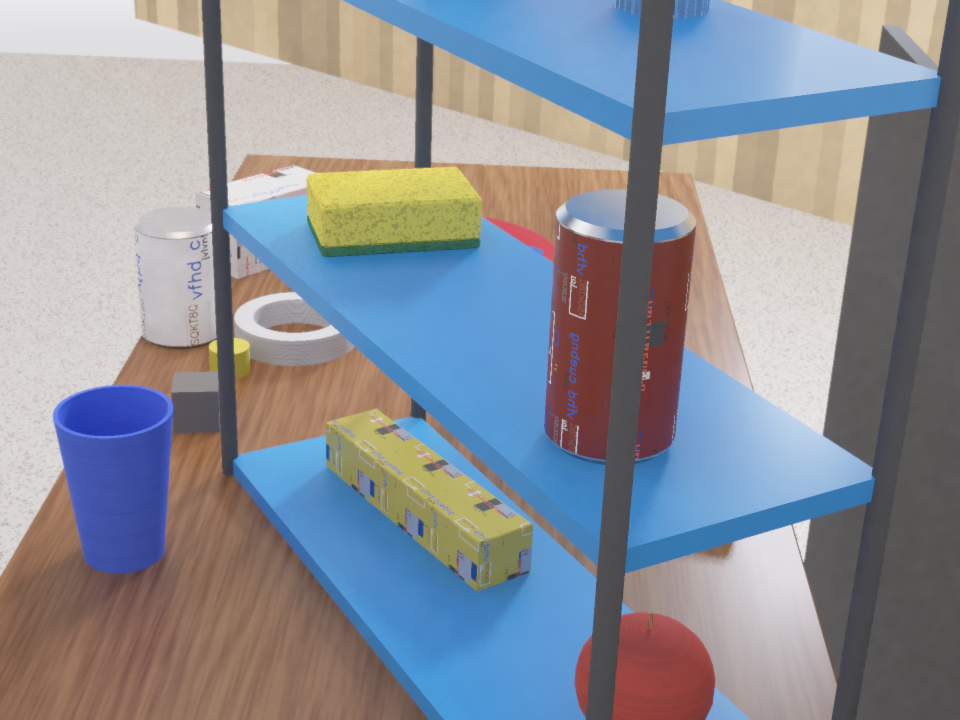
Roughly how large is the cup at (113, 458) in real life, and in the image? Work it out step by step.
Actual size: about 12.6 cm
Edges: (113, 385), (113, 572)
Size in pixels = 572 - 385 = 187 px
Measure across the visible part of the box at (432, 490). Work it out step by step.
Actual size: about 5.6 cm
Edges: (404, 529), (452, 465)
Size in pixels = sqrt((452 - 404)^2 + (529 - 465)^2) = 80 px
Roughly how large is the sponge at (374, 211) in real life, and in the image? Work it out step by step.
Actual size: about 11.4 cm
Edges: (308, 215), (481, 207)
Size in pixels = sqrt((481 - 308)^2 + (215 - 207)^2) = 173 px
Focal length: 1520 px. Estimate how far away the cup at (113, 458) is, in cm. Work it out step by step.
Distance = focal length * actual size / size in pixels = 1520 * 12.6 / 187 = 102.4 cm
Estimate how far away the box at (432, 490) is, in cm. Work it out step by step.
Distance = focal length * actual size / size in pixels = 1520 * 5.6 / 80 = 106.4 cm
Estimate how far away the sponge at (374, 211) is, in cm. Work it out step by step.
Distance = focal length * actual size / size in pixels = 1520 * 11.4 / 173 = 100.2 cm
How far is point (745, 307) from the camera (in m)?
3.727
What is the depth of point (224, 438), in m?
1.130
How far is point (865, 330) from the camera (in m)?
1.790
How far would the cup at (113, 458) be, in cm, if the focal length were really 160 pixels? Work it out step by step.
Distance = focal length * actual size / size in pixels = 160 * 12.6 / 187 = 10.8 cm
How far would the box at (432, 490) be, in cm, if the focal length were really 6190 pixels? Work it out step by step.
Distance = focal length * actual size / size in pixels = 6190 * 5.6 / 80 = 433.3 cm
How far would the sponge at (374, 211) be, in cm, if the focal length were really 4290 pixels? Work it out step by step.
Distance = focal length * actual size / size in pixels = 4290 * 11.4 / 173 = 282.7 cm
